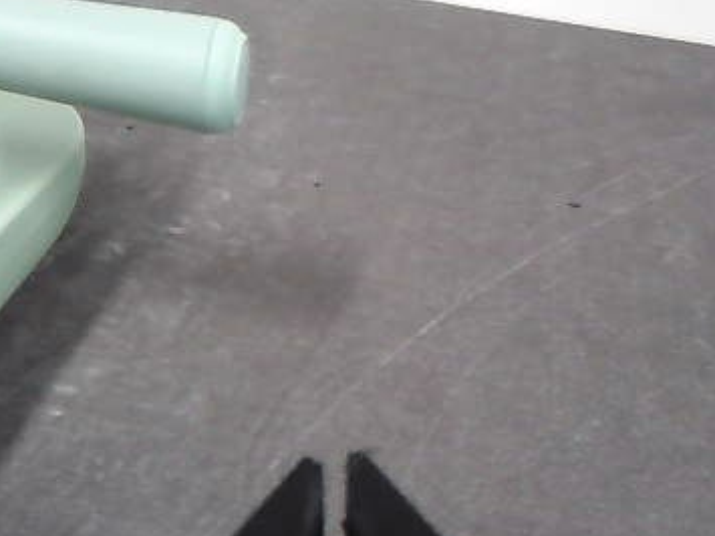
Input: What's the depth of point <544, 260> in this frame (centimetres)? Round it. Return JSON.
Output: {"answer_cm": 41}
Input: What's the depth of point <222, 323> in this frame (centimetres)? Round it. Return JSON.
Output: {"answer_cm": 34}
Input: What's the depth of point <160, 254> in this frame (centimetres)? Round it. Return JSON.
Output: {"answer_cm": 37}
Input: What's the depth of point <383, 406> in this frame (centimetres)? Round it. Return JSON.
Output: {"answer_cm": 31}
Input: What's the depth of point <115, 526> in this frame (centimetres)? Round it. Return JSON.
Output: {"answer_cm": 26}
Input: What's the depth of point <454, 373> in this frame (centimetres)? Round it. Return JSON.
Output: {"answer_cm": 33}
